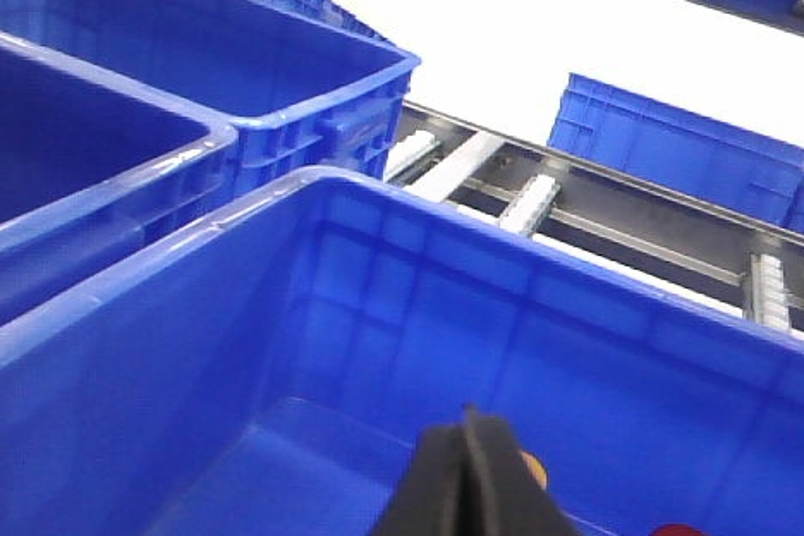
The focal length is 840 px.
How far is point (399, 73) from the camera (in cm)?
72.9
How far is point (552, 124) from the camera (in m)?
1.52
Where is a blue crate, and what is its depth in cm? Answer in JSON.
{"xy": [746, 170], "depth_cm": 145.8}
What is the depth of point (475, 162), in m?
1.03
